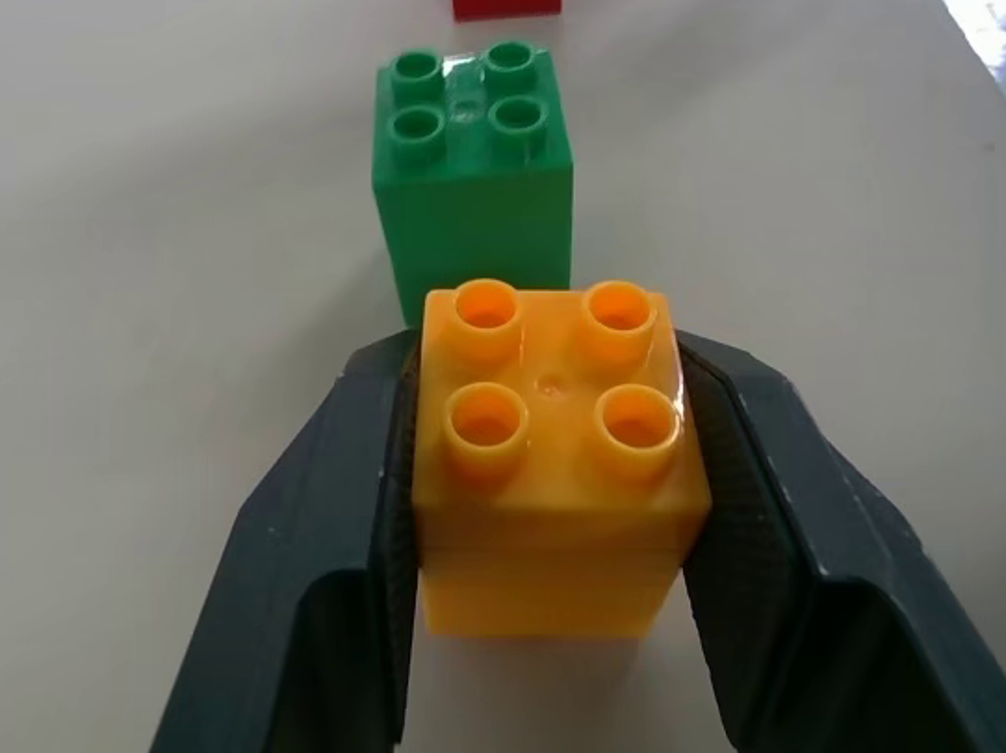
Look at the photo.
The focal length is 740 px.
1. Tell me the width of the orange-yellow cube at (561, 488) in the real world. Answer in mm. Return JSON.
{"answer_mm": 30}
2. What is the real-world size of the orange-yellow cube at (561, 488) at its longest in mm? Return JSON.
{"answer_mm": 45}
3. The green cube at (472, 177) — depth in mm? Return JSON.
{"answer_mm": 105}
